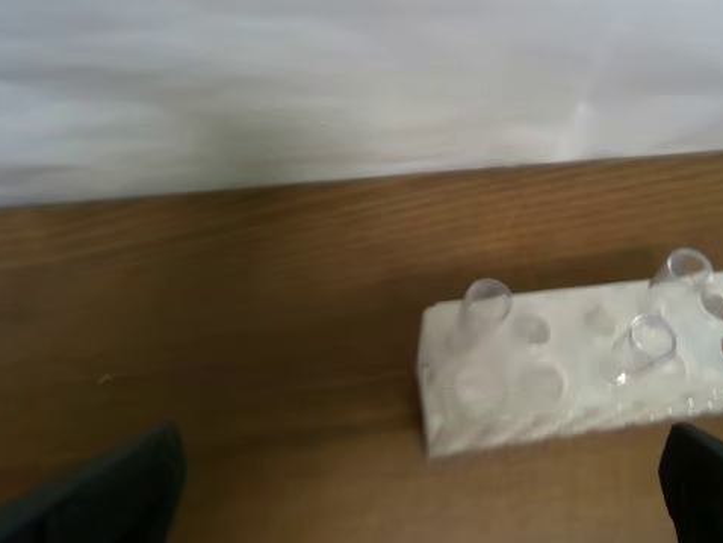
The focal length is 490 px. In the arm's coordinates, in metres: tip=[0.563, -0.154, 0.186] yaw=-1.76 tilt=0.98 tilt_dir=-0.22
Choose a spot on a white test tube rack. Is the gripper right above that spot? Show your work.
White test tube rack: at (628, 375)
Spot straight below the gripper: (401, 511)
Error right in the image ≈ 0.093 m
Error up in the image ≈ 0.051 m
Image right, in the arm's axes = (cos(yaw), sin(yaw)) = (cos(-1.76), sin(-1.76)) = (-0.188, -0.982)
Image up, in the arm's axes = (-sin(yaw), cos(yaw)) = (0.982, -0.188)
Move = error right × image right + error up × image up = 0.093 × (-0.188, -0.982) + 0.051 × (0.982, -0.188) = (0.033, -0.101) m
New position = tip + move = (0.563, -0.154) + (0.033, -0.101) = (0.596, -0.255) m
Length of the move = √(0.033² + (-0.101)²) = 0.106 m
Lined up (within 0.02 m)? 0.106 ≥ 0.02, so no
